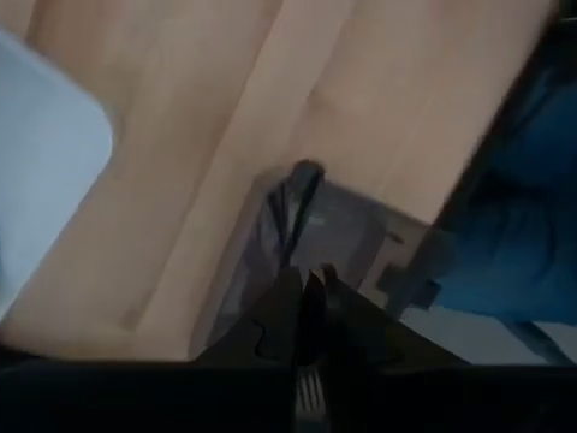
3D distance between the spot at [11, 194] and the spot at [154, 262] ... 0.109 meters
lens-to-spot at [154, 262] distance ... 0.301 meters
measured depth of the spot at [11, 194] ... 0.259 meters
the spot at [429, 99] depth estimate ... 0.319 meters
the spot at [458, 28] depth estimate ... 0.308 meters
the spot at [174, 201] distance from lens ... 0.291 meters
